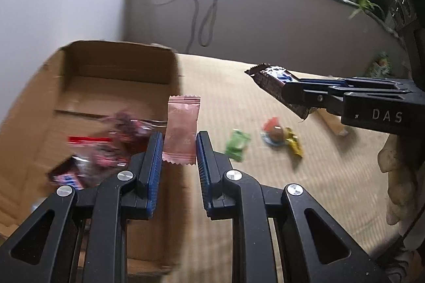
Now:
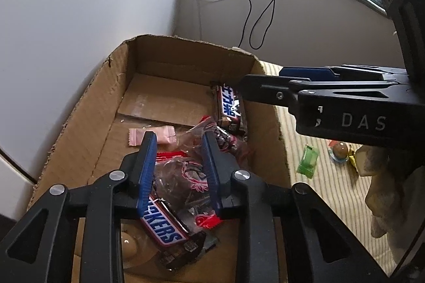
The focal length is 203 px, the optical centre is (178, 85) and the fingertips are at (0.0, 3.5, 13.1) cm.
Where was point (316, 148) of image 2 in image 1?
[246, 133]
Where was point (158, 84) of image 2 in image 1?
[93, 83]
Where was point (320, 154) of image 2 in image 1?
[251, 138]
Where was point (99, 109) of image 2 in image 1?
[38, 107]
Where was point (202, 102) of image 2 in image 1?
[132, 97]
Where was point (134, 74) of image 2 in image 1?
[73, 76]
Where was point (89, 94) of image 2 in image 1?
[29, 94]
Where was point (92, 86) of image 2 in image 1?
[31, 87]
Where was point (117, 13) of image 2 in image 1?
[54, 24]
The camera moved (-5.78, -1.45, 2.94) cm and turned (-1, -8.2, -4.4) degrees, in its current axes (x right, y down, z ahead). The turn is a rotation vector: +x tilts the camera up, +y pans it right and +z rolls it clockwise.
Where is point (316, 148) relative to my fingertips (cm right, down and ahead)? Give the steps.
Same point in image 1: (246, 133)
Lens distortion: too large to triangulate
Depth ≈ 21.4 cm
Right of the camera ≈ 18.2 cm
Down from the camera ≈ 8.4 cm
Offset = (right, down, depth) − fingertips = (18.2, 8.4, 21.4) − (0.0, 3.5, 13.1) = (18.2, 4.9, 8.3) cm
Between the fingers? no
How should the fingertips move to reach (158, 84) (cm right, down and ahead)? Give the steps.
Same point in image 1: (93, 83)
Lens distortion: too large to triangulate
Depth ≈ 26.5 cm
Right of the camera = (x − centre x) × depth ÷ focal length = (158 − 178) × 26.5 ÷ 203 = -2.6 cm
Down from the camera = (y − centre y) × depth ÷ focal length = (84 − 85) × 26.5 ÷ 203 = -0.1 cm
Offset = (right, down, depth) − fingertips = (-2.6, -0.1, 26.5) − (0.0, 3.5, 13.1) = (-2.6, -3.6, 13.4) cm
Between the fingers? no
